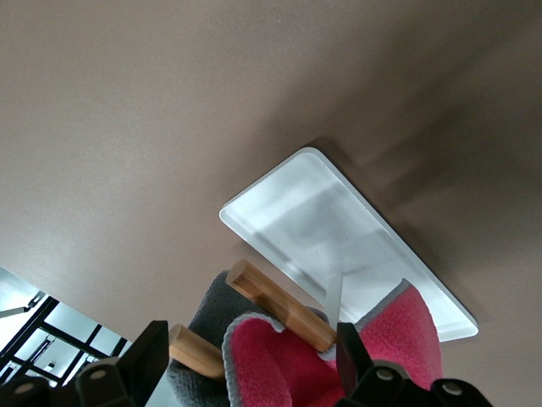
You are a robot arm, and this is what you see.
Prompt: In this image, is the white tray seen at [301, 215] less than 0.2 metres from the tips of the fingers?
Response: Yes

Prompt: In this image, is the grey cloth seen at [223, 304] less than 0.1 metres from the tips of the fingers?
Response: Yes

